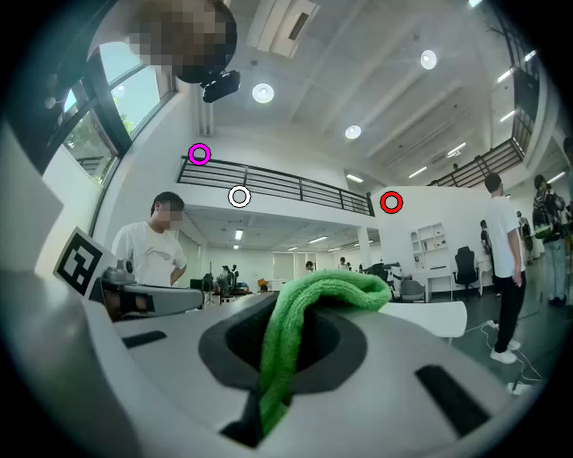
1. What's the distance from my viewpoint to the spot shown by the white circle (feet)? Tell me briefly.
Approximately 8.9 ft.
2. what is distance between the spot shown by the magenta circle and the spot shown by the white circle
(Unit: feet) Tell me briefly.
About 6.0 ft, straight-line.
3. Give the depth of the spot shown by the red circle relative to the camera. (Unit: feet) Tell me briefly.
Close to 12.5 ft.
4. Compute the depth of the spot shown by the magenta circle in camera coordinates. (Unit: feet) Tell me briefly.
9.6 ft or so.
